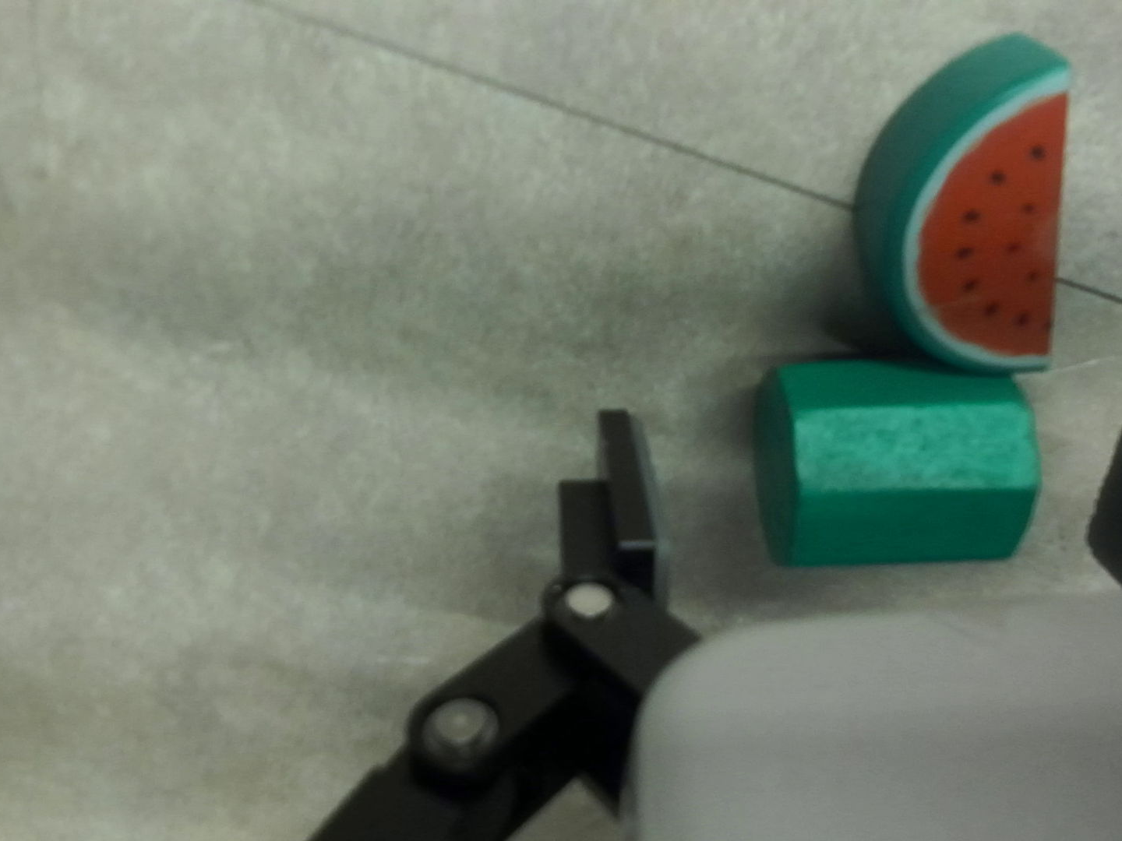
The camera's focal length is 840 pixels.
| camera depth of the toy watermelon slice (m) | 0.125 |
